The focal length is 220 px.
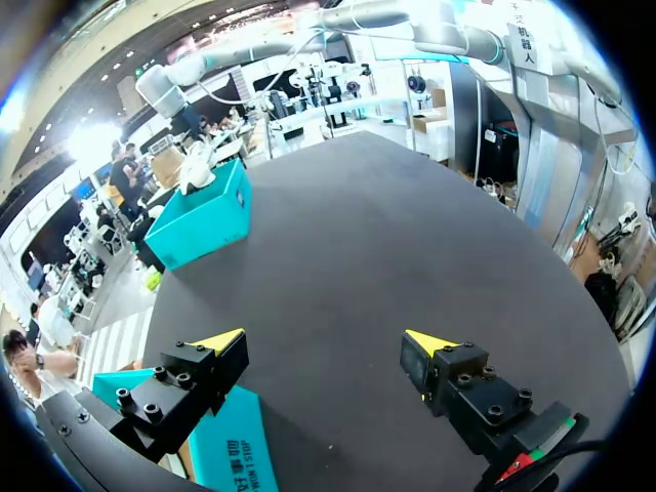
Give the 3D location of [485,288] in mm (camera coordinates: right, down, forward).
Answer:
(270, 63, 291)

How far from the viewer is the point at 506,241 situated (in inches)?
13.30

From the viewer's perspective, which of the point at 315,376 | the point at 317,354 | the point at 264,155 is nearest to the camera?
the point at 315,376

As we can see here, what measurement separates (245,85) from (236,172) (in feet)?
20.510

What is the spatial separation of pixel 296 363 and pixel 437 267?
0.285 meters

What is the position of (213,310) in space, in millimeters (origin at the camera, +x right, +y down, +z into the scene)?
(-237, 124, 404)

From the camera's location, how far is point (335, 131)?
2.921 meters

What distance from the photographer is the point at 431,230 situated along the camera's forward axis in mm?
419

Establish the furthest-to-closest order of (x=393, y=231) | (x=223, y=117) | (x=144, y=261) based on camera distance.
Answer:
(x=223, y=117)
(x=144, y=261)
(x=393, y=231)

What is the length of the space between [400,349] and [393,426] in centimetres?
11.2

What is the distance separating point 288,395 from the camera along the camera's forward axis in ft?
0.841

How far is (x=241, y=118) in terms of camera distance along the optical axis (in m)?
4.453

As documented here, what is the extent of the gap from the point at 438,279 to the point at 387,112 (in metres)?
4.738

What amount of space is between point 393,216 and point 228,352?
0.458 meters

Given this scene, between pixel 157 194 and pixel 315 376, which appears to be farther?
pixel 157 194

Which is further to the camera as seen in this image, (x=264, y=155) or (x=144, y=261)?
(x=264, y=155)

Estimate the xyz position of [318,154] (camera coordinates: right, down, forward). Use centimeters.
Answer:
(-3.4, -43.9, 91.4)

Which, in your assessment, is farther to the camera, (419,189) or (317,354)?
(419,189)

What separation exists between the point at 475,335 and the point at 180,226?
0.673 meters

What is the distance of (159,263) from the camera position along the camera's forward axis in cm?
117.4

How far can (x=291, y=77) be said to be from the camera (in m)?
2.179

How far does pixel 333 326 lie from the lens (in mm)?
325

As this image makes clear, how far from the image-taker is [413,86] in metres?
2.459
